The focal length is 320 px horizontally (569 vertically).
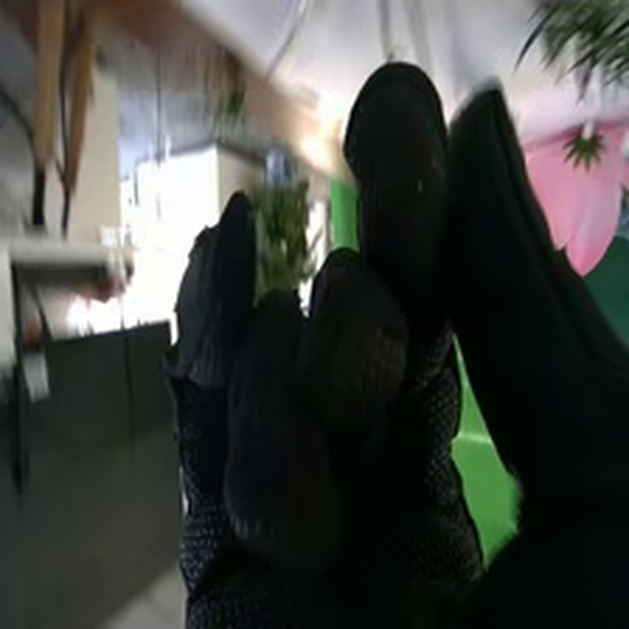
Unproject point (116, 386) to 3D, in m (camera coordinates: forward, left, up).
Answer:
(0.644, 0.411, -0.085)

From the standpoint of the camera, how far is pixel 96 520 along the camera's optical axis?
60.5 cm

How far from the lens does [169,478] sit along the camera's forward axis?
2.276 feet

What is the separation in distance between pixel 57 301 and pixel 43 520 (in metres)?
0.22

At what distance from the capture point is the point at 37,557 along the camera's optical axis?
21.61 inches

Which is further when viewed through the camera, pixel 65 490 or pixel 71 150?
pixel 71 150

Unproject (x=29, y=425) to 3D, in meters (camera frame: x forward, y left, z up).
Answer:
(0.554, 0.507, -0.112)

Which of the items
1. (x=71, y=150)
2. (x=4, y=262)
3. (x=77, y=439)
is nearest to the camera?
(x=4, y=262)

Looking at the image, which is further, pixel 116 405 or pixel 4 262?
pixel 116 405

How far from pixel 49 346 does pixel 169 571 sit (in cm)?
34.8

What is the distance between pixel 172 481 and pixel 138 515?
0.237 feet

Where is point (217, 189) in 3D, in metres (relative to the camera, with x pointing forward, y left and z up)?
(2.882, 0.908, 0.629)

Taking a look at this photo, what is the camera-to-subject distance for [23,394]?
546 millimetres

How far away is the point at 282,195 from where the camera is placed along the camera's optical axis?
10.810 feet

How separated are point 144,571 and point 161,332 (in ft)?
0.93

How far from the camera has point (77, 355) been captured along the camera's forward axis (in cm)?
60.7

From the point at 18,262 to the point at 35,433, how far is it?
0.18 meters

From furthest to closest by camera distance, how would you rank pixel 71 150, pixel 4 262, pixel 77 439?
pixel 71 150
pixel 77 439
pixel 4 262

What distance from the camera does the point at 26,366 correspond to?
0.56m

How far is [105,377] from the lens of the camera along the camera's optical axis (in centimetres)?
63.2

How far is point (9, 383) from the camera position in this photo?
0.54m

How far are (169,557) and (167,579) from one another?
2.6 cm
